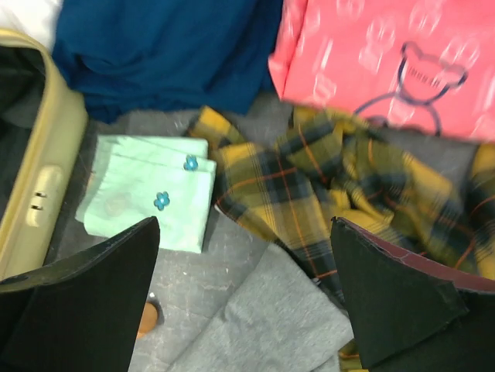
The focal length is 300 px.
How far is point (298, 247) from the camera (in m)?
0.344
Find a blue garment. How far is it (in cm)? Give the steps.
Position in the image: (168, 54)
Edges: (55, 61), (266, 61)
Size in pixels = 266 − 55 = 211 px
Physical size ≈ 26.8 cm
Distance = focal length × physical size ÷ size in pixels = 300 × 26.8 ÷ 211 = 38.1 cm
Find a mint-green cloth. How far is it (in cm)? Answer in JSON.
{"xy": [134, 168], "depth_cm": 44.4}
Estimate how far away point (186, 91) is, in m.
0.403
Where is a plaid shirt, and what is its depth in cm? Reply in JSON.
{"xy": [332, 168], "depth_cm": 38.3}
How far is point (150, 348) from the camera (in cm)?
40.5
